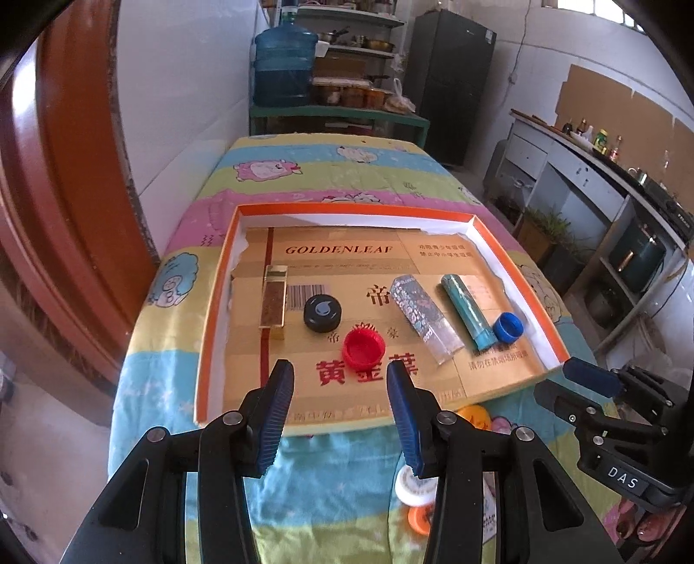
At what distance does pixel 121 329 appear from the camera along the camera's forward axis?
19.8 cm

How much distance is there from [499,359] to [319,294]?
17.2 centimetres

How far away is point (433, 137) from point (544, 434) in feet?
7.81

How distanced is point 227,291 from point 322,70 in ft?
4.03

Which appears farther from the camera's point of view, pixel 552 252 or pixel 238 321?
pixel 552 252

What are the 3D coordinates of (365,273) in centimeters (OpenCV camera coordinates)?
(2.2, -2.3, 25.7)

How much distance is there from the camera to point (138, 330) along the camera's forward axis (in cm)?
18.8

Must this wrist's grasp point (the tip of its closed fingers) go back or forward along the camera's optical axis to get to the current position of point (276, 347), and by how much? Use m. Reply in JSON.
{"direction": "forward", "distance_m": 0.065}

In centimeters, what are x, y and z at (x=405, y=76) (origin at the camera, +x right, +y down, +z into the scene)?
(53.9, -189.7, 166.9)

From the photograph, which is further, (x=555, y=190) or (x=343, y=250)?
(x=555, y=190)

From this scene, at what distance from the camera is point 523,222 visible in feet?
3.94

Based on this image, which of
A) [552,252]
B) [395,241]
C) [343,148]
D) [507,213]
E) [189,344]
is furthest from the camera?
[507,213]

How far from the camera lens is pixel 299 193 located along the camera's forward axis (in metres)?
0.36

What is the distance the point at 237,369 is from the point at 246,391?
19 millimetres

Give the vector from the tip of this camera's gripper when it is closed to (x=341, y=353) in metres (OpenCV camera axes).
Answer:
(-0.001, 0.008, 0.068)

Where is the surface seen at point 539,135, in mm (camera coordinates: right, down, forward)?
(1046, -861, 928)

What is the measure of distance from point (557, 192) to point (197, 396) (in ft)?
5.75

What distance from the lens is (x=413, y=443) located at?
0.07m

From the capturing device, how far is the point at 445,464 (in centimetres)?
6.1

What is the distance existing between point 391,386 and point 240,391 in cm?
11.4

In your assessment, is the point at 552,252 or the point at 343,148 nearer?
the point at 343,148

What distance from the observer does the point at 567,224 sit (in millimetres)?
1051

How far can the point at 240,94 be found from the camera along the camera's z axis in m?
0.64

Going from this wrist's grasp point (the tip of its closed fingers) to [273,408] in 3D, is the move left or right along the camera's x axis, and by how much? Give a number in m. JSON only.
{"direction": "left", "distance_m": 0.024}

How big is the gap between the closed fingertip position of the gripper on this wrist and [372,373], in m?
0.07

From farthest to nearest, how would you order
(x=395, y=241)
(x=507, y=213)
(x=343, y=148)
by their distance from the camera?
(x=507, y=213)
(x=343, y=148)
(x=395, y=241)

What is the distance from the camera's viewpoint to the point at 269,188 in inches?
14.56
